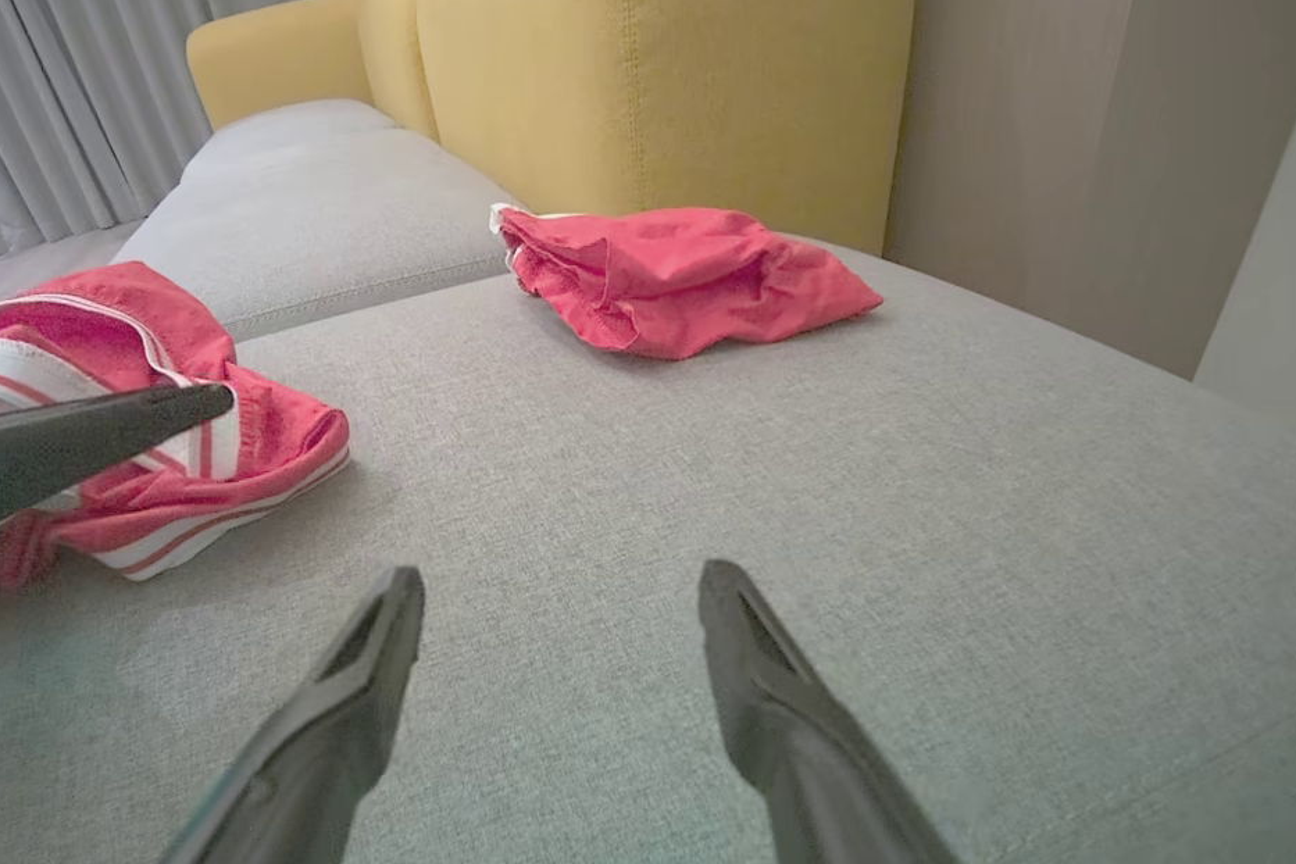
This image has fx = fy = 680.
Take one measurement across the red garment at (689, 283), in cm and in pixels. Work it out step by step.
Actual size: about 18.2 cm
Opposite edges: (520, 281), (868, 286)
Size in the image = sqrt((868 - 520)^2 + (286 - 281)^2) = 348 px
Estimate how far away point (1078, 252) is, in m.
0.57
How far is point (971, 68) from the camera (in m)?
0.59
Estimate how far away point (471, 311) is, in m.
0.43
